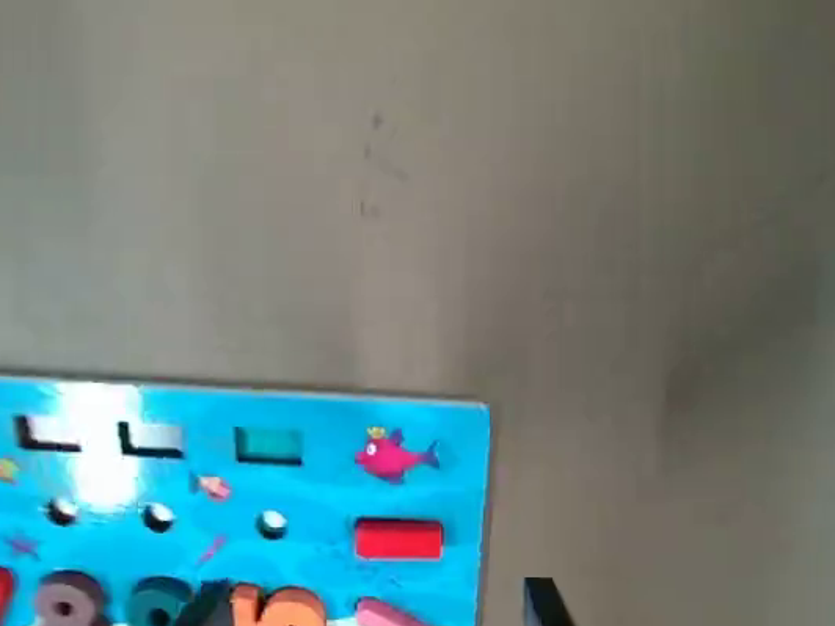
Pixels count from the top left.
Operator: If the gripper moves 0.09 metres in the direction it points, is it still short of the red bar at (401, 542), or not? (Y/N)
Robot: N
